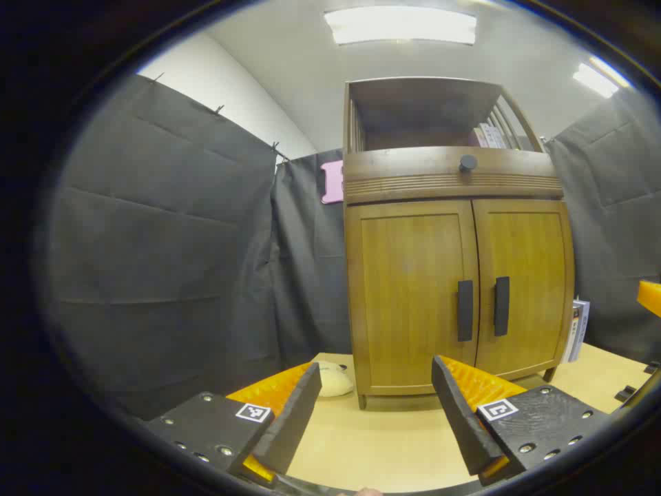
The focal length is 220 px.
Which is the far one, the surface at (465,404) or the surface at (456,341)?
the surface at (456,341)

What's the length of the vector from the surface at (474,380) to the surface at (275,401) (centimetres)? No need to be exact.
roughly 10 centimetres

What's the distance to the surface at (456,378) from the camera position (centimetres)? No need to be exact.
roughly 8 centimetres

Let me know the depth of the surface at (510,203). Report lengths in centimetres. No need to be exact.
roughly 27 centimetres

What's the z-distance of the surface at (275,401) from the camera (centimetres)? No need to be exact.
roughly 8 centimetres

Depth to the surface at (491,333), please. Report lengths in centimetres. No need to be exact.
roughly 26 centimetres

